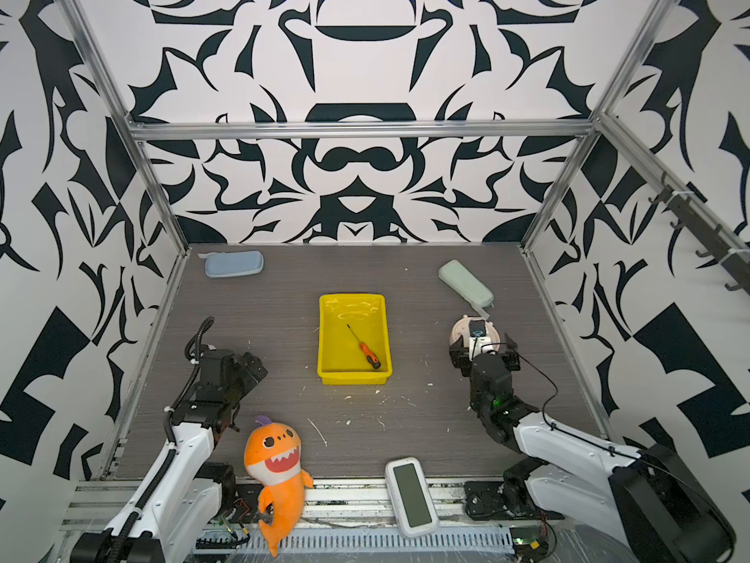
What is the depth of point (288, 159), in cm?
104.3
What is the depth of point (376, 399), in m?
0.900
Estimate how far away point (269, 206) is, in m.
1.166
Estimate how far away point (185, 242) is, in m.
1.270
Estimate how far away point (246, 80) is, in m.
0.869
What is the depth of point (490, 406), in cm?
66.7
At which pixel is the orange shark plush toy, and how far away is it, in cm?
(272, 451), 74.1 cm
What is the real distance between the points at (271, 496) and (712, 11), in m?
1.229
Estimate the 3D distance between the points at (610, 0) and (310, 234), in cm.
93.2
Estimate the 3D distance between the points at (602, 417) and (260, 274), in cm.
100.8
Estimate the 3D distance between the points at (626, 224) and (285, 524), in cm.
99.4
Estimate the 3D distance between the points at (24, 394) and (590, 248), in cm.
131.0
